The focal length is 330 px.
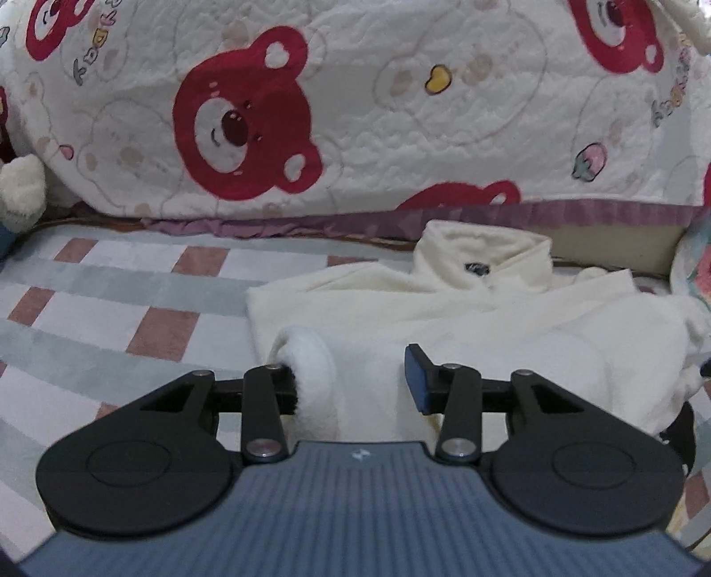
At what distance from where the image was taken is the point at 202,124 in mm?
392

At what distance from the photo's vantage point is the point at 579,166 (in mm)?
424

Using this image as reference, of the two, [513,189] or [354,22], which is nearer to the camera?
[354,22]

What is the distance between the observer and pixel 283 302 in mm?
330

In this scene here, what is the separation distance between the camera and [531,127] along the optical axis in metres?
0.394

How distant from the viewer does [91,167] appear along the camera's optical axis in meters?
0.405

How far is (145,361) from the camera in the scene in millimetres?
272

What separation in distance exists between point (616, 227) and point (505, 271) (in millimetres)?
292

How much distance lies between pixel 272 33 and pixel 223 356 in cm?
38.5

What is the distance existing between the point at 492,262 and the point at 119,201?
0.595 metres

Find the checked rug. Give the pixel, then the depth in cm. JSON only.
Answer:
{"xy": [133, 311], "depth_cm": 31.9}

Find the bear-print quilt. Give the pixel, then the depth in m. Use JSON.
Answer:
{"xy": [356, 111], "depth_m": 0.395}

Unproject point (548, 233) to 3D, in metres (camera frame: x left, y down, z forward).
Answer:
(-0.317, -0.072, 0.490)

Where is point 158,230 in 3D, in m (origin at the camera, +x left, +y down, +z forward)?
(0.309, -0.071, 0.448)

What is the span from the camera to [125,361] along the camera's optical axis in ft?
0.874

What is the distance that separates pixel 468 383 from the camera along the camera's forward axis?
0.093m

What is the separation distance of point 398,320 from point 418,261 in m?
0.102

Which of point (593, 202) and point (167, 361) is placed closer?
point (167, 361)

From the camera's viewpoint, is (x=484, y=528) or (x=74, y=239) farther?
(x=74, y=239)
